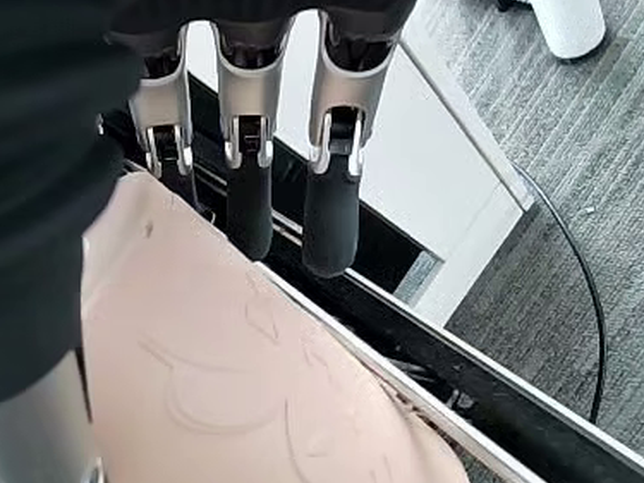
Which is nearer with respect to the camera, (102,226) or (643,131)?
(102,226)

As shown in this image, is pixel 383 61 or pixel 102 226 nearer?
pixel 102 226

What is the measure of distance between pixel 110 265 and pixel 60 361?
3.2cm

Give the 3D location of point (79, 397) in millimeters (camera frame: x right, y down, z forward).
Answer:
(-34, 22, 71)

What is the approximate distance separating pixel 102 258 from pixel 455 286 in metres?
0.628

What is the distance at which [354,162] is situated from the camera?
15.7 centimetres

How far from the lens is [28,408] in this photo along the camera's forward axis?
62 millimetres

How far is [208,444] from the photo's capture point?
3.86 inches

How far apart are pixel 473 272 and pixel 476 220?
83 mm

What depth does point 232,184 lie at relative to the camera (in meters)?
0.170

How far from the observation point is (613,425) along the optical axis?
0.641m

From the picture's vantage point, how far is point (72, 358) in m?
0.066

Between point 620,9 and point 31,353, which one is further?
point 620,9

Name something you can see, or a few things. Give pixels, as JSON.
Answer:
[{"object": "cup", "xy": [263, 470]}]

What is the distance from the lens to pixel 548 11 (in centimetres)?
77.0

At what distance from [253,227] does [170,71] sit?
2.29 inches

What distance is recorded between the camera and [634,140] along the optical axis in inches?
28.49

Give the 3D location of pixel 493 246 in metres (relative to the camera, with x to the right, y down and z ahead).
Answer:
(0.203, 0.006, 0.713)
